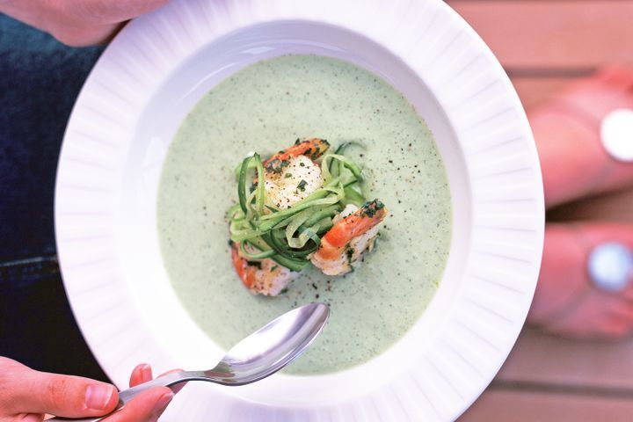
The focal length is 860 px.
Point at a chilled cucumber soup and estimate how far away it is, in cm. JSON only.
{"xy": [273, 129], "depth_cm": 43.1}
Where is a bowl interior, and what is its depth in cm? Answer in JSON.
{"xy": [147, 186], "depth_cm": 43.7}
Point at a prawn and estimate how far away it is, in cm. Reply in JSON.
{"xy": [349, 238], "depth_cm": 39.7}
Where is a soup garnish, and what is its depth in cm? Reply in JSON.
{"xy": [300, 215], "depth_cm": 41.1}
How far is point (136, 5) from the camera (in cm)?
39.5
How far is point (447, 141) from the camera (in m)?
0.411
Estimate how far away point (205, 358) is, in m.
0.432
